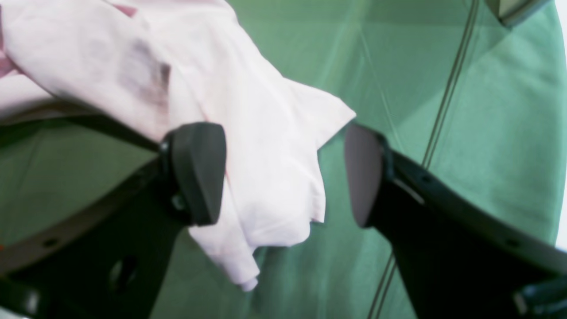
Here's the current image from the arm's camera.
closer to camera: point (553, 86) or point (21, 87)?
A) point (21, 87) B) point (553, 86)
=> A
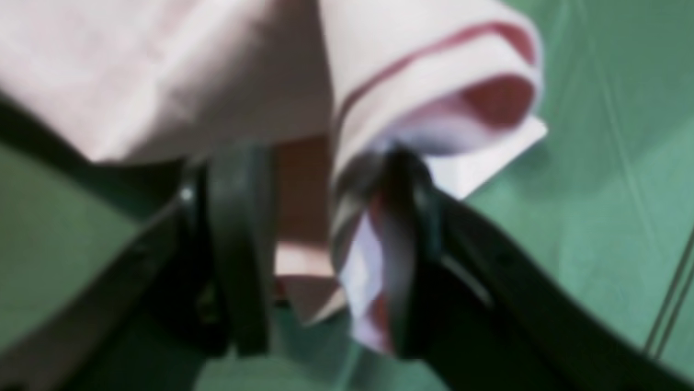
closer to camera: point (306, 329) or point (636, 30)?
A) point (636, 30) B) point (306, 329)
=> B
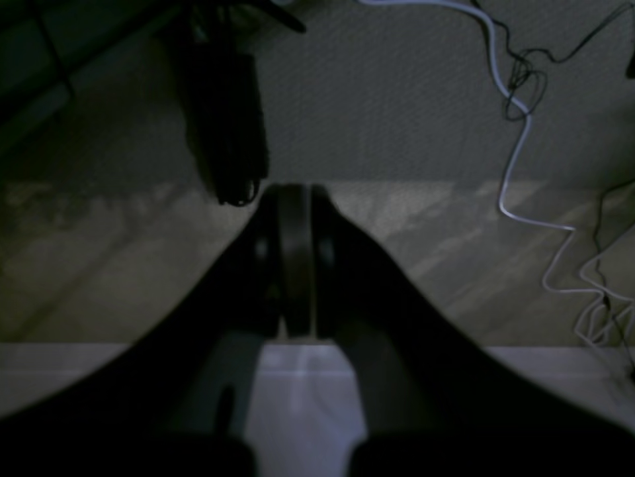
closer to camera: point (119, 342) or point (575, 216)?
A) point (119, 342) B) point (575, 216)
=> B
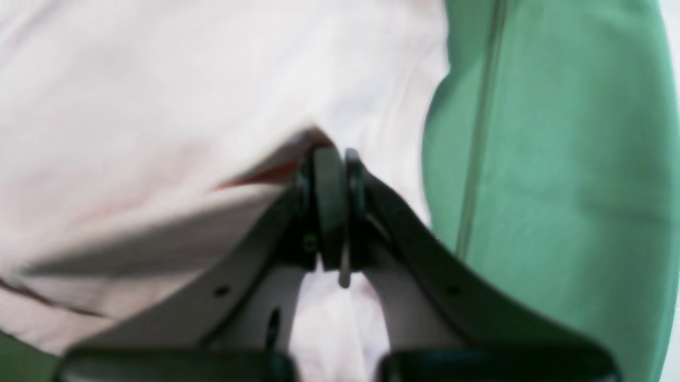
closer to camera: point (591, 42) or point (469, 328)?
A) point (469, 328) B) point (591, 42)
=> A
